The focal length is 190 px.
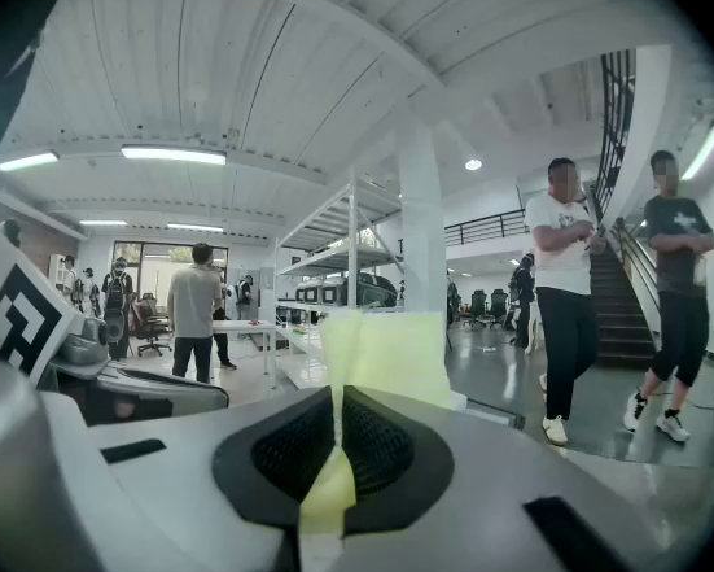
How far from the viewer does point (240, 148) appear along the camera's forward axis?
195.1 cm

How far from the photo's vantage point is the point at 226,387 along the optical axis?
74.45 inches

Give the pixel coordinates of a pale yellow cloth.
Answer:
(385, 353)

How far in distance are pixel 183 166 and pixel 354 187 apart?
115.70 inches

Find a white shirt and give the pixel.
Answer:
(569, 252)

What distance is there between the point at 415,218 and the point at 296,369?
227.3cm

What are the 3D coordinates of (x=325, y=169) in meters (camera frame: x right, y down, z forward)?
(-0.425, -1.687, 2.573)

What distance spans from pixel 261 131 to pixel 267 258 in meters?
3.593

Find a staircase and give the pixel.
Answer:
(626,311)

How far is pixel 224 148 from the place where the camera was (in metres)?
1.870

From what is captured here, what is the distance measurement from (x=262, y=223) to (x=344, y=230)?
2.858 meters

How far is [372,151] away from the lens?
6.308ft

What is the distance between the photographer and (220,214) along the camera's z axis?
355.0 centimetres

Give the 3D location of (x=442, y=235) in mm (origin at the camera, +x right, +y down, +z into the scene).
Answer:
(652, -385, 1422)

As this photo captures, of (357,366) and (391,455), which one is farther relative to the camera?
(357,366)

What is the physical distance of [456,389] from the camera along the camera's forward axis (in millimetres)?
1872

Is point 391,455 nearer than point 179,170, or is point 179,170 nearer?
point 391,455

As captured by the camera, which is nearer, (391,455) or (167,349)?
(391,455)

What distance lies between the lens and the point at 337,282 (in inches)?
63.85

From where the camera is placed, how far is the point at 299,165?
245.6 centimetres
